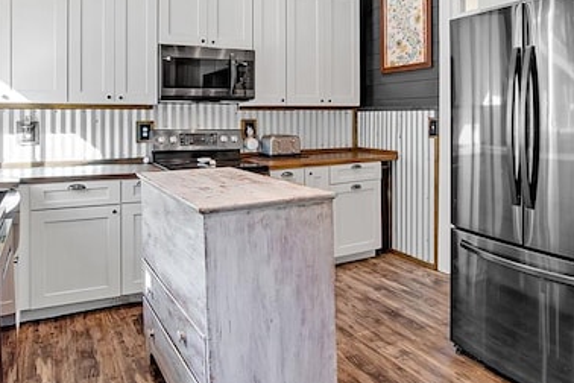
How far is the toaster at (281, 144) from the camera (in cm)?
426.6
